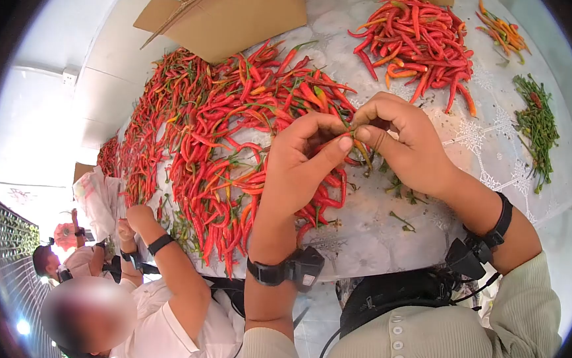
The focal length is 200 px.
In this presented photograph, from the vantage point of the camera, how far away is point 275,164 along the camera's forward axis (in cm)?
19.7

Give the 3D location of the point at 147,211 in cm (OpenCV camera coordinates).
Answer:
(-37.6, 8.2, 44.8)

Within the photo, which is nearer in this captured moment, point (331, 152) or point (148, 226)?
point (331, 152)

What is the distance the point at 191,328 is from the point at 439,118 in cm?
60.8

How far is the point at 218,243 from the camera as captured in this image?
361 millimetres

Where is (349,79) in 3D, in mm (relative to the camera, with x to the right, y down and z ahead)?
(99, -161, 287)

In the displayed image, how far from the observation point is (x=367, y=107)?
174 millimetres

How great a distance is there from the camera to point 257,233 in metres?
0.227

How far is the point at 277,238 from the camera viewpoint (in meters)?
0.221

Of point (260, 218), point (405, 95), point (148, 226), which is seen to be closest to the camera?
point (260, 218)

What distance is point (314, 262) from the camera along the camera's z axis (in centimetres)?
22.0

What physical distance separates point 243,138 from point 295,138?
7.97 inches

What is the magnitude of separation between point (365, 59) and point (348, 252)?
11.82 inches

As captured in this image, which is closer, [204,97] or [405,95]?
[405,95]

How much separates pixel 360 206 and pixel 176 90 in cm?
51.4

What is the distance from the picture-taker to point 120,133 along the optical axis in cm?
81.1

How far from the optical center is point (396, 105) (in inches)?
6.16

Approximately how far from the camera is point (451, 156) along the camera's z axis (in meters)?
0.208

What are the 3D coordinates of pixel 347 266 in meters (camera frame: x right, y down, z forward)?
(0.088, 0.125, 0.261)

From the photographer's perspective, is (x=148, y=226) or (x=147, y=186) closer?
(x=148, y=226)

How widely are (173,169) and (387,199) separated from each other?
1.340ft

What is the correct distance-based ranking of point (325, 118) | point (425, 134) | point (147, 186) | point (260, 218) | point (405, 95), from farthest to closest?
point (147, 186), point (405, 95), point (260, 218), point (325, 118), point (425, 134)

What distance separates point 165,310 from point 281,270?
32.8 cm
